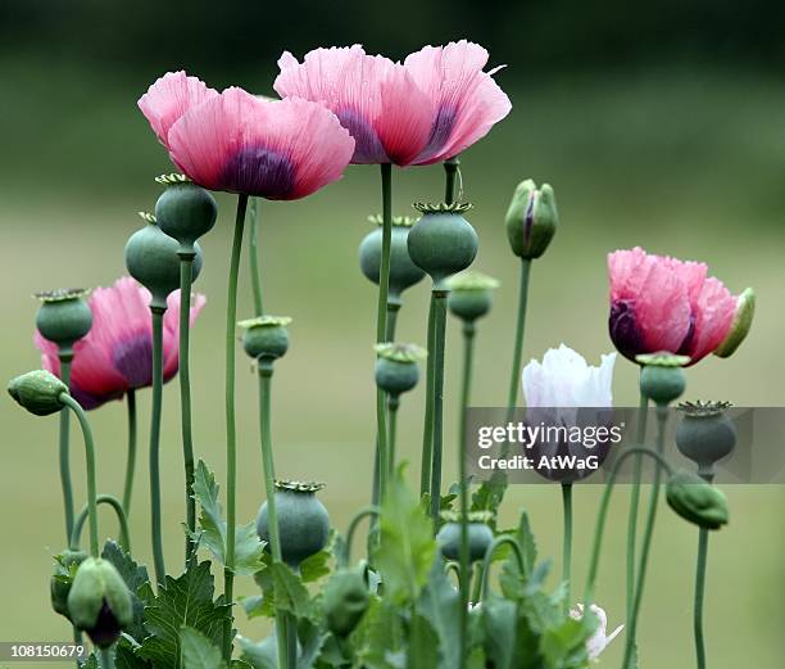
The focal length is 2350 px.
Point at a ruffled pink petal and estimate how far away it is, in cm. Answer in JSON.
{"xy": [261, 145], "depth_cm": 109.9}
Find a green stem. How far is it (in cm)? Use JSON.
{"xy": [231, 425], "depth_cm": 110.6}
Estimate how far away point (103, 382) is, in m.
1.319
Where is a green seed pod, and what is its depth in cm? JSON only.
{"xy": [157, 261], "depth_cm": 119.6}
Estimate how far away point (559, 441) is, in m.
1.121
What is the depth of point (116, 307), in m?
1.312
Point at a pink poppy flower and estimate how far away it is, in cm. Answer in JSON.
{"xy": [402, 99], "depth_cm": 111.3}
